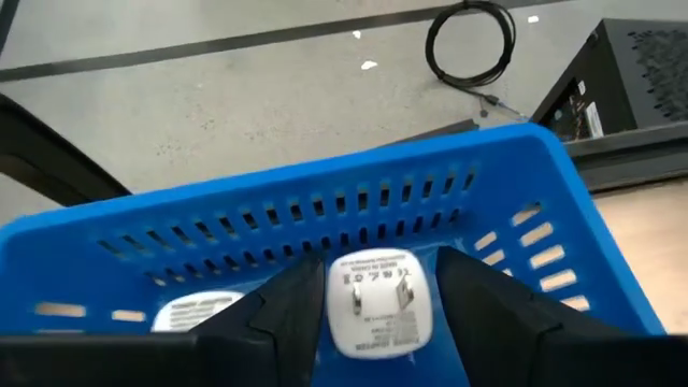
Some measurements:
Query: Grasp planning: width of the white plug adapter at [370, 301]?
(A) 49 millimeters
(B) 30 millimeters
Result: B
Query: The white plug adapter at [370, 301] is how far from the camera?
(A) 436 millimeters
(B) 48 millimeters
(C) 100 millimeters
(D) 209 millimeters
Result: C
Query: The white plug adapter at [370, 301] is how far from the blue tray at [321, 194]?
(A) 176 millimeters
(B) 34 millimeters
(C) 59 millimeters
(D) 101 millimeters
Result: B
